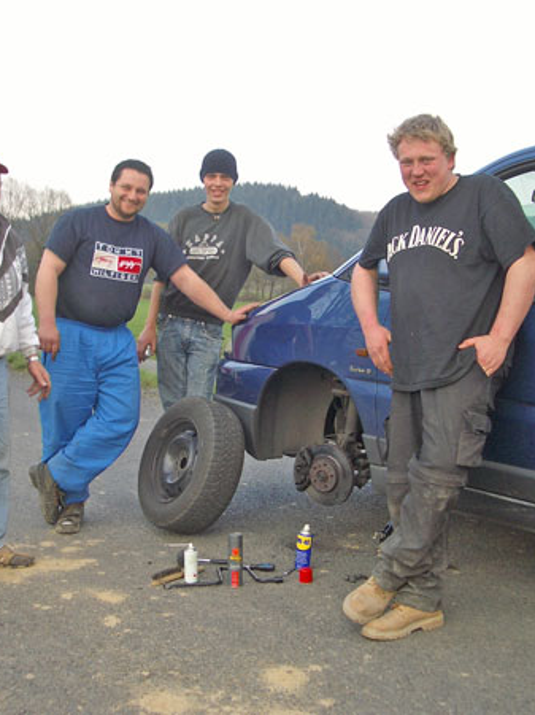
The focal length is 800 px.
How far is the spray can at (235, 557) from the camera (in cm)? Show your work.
Endpoints: (235, 532), (235, 588)
True size ≈ 26.8 cm
Apparent size = 588 - 532 = 56 px
Distance = focal length × true size / apparent size = 800 × 26.8 / 56 = 382.9 cm
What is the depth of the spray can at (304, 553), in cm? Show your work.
Endpoints: (304, 524), (304, 584)
True size ≈ 29.0 cm
Apparent size = 584 - 524 = 60 px
Distance = focal length × true size / apparent size = 800 × 29.0 / 60 = 386.7 cm
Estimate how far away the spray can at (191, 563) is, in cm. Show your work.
Endpoints: (191, 543), (190, 584)
True size ≈ 19.6 cm
Apparent size = √((191 - 190)² + (584 - 543)²) = 41 px
Distance = focal length × true size / apparent size = 800 × 19.6 / 41 = 382.4 cm
